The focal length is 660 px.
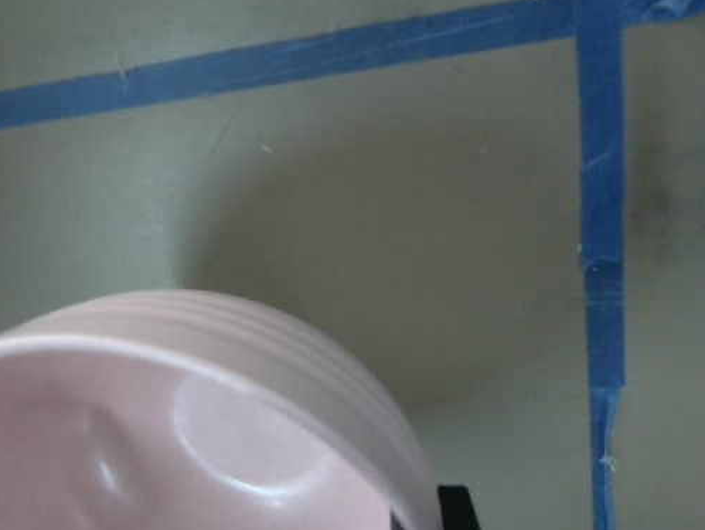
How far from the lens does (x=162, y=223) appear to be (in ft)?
0.62

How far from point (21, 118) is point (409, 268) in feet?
0.38

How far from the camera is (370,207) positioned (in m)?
0.17

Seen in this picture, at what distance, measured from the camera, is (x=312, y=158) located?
6.82 inches

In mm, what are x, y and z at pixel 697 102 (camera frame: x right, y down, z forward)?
(79, -37, 148)

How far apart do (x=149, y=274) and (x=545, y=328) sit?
0.12 meters

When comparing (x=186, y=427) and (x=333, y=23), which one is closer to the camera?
(x=333, y=23)

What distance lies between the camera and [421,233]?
175mm

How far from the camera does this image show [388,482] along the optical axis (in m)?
0.12

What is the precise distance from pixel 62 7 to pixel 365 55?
0.08 metres

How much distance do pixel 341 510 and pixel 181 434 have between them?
5.1 cm

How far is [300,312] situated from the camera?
19.2 centimetres

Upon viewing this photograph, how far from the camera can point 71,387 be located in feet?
0.55

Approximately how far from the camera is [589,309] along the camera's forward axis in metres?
0.17

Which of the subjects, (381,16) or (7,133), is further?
(7,133)

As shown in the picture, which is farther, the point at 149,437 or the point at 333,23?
the point at 149,437

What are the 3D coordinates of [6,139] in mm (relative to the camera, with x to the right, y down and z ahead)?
(-97, -35, 190)

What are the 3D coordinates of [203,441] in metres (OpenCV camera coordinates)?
(-0.043, 0.051, 0.190)

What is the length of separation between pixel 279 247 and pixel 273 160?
25 mm

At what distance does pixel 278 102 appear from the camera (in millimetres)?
169
